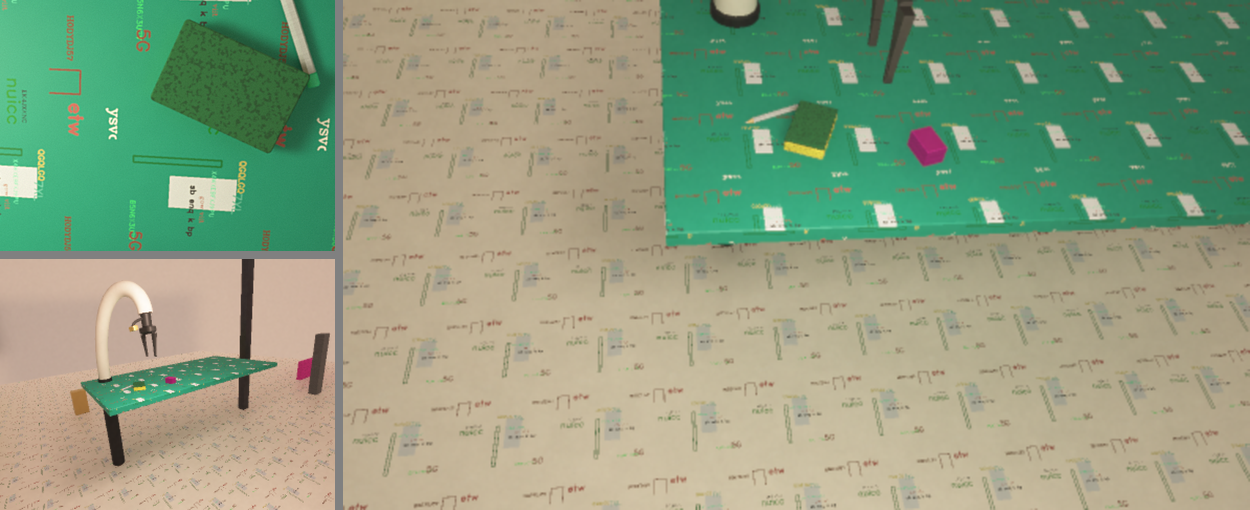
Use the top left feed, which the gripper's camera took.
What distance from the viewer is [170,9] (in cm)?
28.9

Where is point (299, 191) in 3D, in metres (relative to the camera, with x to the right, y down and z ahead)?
(0.104, 0.052, 0.305)

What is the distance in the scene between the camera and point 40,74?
11.72 inches

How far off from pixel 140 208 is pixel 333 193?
0.15 m

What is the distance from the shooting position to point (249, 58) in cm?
26.9

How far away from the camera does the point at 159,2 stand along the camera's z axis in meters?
0.29

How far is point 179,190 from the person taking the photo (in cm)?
30.8

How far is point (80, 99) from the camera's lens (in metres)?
0.30

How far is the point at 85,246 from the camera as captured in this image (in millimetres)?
316

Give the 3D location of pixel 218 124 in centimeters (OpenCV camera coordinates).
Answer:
(3.7, -0.1, 27.5)

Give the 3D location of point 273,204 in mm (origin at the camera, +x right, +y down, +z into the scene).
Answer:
(84, 63, 307)

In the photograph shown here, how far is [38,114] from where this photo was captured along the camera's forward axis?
0.991 ft

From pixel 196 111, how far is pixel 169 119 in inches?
1.27

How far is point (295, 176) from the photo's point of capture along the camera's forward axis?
0.30m
